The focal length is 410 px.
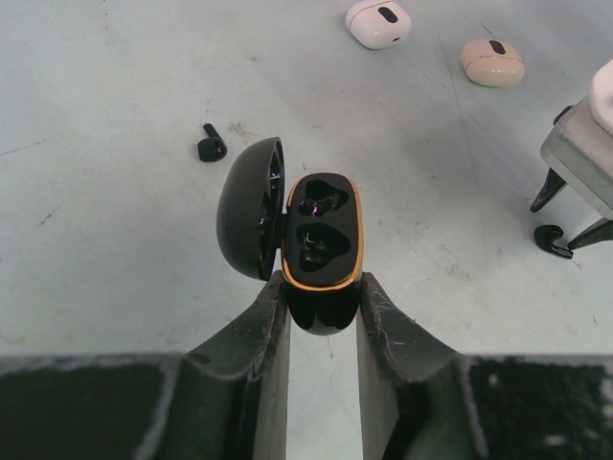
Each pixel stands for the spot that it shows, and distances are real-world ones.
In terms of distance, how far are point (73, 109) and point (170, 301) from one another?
0.468ft

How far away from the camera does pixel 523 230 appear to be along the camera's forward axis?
0.281m

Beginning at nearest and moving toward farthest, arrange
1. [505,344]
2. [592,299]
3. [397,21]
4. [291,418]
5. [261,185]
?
[261,185] → [291,418] → [505,344] → [592,299] → [397,21]

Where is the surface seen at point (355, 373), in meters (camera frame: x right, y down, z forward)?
(0.026, 0.076, 0.216)

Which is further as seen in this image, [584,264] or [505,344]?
[584,264]

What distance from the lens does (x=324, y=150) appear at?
0.933ft

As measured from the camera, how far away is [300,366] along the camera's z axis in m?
0.214

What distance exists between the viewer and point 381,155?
29.1cm

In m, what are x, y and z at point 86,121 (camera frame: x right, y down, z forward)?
(-0.136, -0.067, 0.264)

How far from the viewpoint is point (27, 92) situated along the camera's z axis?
26.7 cm

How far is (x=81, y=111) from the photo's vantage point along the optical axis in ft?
0.874

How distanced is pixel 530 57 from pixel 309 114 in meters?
0.246

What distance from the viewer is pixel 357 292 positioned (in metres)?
0.116

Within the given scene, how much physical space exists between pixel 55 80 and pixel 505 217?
31.5 cm

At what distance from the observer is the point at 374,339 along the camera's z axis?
88 millimetres

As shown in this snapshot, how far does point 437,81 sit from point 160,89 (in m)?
0.219

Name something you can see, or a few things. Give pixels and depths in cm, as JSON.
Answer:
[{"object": "white earbud", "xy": [378, 23], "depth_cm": 32.9}, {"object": "lid", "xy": [250, 205], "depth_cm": 10.6}, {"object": "charging case", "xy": [321, 231], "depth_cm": 11.8}, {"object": "beige earbud", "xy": [492, 62], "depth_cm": 33.2}]

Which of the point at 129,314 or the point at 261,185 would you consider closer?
the point at 261,185
